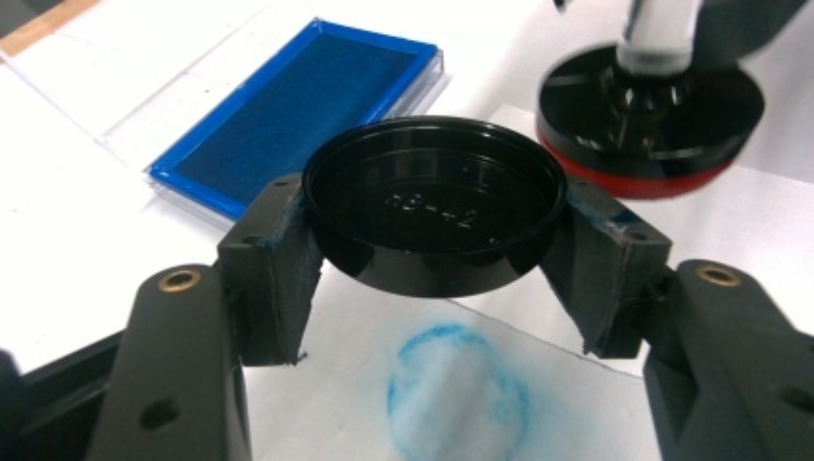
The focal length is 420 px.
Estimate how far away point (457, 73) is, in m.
0.229
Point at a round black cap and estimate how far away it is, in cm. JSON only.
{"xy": [434, 196], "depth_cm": 9.3}
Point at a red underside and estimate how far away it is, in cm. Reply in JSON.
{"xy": [632, 185], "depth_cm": 10.3}
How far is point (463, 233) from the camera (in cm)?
8.3
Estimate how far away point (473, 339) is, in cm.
14.6
